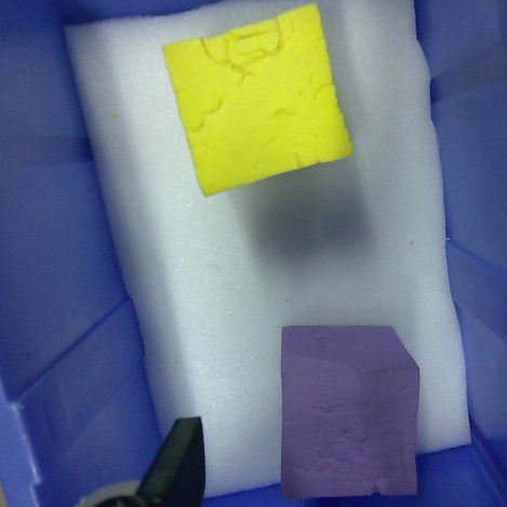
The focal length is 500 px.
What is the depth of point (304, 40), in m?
0.183
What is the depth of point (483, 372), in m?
0.243
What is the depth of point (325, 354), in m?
0.228
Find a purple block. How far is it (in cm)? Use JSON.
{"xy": [348, 409], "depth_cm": 22.0}
